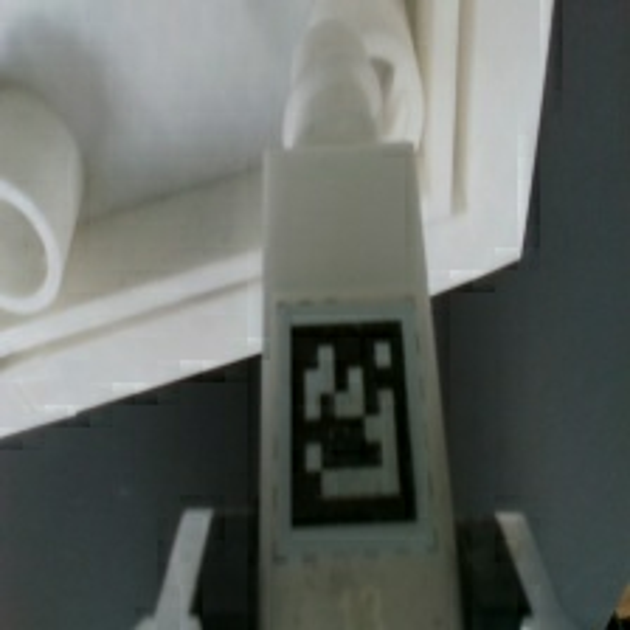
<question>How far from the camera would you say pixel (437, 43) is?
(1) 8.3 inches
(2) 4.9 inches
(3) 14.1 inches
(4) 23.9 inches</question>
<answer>2</answer>
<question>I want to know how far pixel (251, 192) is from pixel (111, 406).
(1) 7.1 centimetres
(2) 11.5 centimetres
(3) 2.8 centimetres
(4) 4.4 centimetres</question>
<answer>2</answer>
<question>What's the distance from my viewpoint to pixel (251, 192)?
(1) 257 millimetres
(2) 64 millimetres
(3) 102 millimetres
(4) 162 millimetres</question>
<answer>4</answer>
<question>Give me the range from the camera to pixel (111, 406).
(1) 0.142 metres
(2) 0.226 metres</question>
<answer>2</answer>
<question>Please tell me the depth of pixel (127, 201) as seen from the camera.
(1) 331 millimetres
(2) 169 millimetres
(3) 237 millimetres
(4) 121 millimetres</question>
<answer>2</answer>
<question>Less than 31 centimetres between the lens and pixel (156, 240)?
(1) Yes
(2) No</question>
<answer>1</answer>
